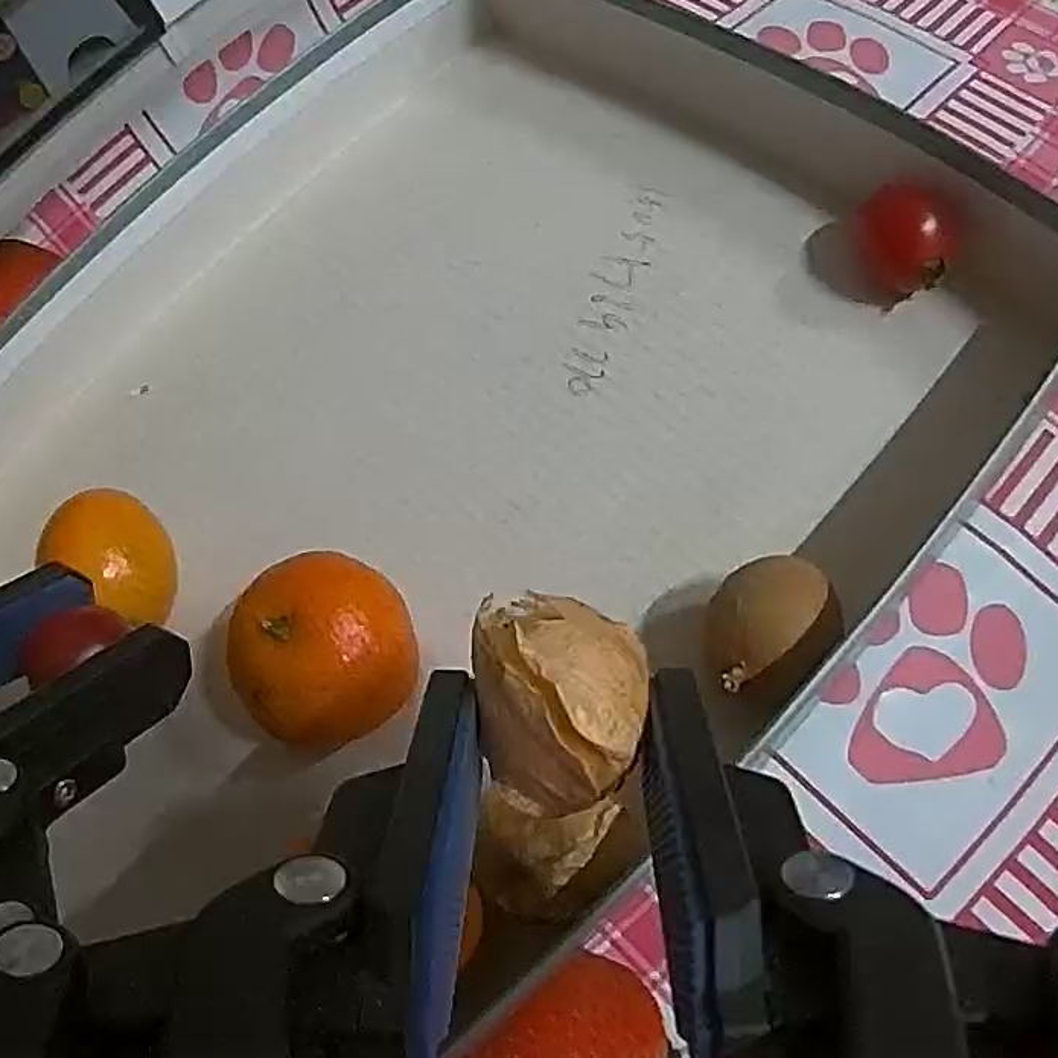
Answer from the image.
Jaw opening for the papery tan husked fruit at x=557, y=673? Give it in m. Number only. 0.020
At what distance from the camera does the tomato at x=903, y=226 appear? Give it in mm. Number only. 188
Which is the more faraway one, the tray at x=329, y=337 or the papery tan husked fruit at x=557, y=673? tray
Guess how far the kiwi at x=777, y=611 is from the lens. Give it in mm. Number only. 154
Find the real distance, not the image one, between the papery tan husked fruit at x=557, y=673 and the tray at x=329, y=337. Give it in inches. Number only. 5.9
